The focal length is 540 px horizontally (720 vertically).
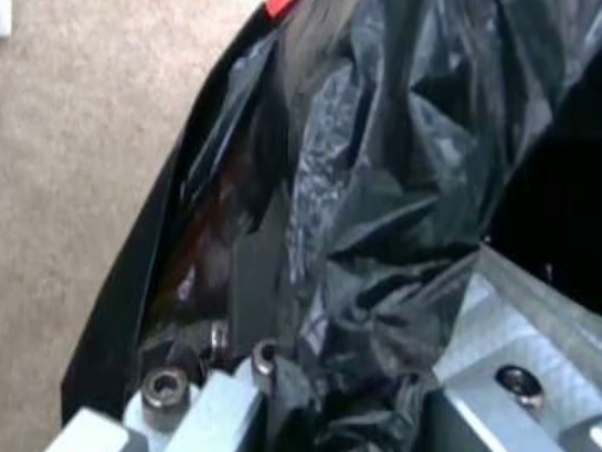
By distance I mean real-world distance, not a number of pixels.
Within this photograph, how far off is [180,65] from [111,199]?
192 millimetres

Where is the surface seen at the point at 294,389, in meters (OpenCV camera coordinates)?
(-0.001, 0.020, 0.088)

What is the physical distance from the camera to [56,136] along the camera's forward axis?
57.0 centimetres

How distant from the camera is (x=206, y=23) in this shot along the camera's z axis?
29.23 inches

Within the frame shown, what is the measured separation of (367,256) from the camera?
8.9cm

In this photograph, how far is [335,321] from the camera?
0.285 feet

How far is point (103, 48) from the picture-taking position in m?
0.654

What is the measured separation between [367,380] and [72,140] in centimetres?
56.0

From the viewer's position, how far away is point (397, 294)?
9.0cm

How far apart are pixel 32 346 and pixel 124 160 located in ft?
0.622

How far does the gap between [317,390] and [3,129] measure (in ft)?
1.875

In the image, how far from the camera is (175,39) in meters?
0.707

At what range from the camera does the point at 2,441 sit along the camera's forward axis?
41.6 cm

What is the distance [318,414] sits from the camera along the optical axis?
0.284ft

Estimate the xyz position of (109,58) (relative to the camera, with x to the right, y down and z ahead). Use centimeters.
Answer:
(-23.9, -15.7, 65.2)

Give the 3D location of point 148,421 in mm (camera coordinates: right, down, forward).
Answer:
(-28, 27, 96)

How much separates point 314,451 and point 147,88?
0.611 m
